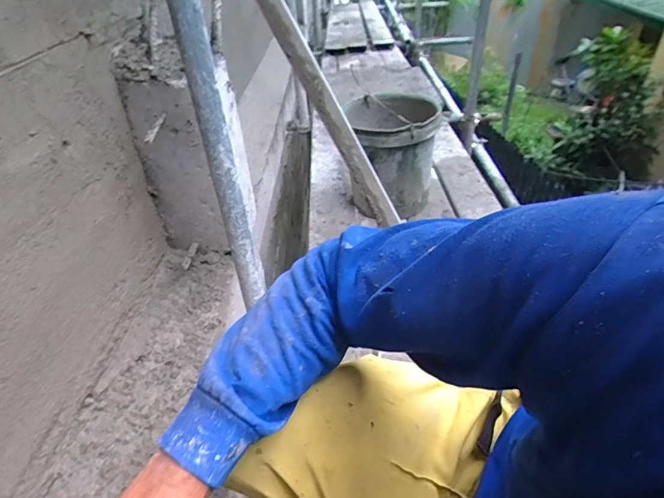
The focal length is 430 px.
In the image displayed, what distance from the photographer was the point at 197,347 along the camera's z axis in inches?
40.80

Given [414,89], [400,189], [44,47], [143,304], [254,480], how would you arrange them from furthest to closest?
[414,89] > [400,189] > [143,304] > [44,47] > [254,480]

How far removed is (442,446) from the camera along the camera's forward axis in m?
0.428

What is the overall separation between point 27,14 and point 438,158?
1.437 m

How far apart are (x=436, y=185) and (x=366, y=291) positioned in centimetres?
137.6

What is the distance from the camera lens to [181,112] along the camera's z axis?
3.298 feet

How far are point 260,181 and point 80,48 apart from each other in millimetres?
894

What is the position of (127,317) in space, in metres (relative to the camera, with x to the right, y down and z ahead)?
(-0.493, 0.164, 1.039)

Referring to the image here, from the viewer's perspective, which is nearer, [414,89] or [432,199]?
[432,199]

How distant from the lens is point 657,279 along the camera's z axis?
0.542 ft

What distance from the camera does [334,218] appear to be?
148.4cm

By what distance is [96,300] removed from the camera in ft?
2.990

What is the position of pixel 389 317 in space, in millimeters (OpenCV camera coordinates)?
(41, 48, 303)

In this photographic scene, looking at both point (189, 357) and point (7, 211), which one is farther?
point (189, 357)

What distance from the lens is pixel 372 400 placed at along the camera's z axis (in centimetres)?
41.8

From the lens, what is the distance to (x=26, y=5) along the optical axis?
27.77 inches

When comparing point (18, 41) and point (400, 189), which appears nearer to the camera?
point (18, 41)

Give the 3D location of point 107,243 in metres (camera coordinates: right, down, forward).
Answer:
(-0.497, -0.011, 0.952)

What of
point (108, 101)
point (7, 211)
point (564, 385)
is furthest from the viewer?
point (108, 101)

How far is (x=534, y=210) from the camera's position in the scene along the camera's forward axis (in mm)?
236

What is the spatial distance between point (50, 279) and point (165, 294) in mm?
407

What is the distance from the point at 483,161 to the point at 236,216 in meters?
1.728

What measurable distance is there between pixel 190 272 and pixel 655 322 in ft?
3.948
